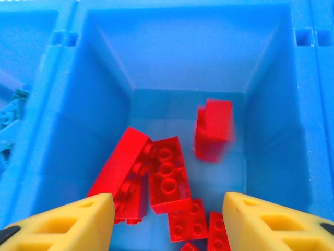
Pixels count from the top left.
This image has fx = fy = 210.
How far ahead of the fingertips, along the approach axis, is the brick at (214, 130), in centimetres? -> Roughly 6.9 centimetres.
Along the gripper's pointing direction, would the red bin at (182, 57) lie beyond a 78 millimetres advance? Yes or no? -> Yes.
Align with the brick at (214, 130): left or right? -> Right.
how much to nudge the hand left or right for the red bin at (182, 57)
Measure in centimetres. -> Right by 1.4 centimetres.
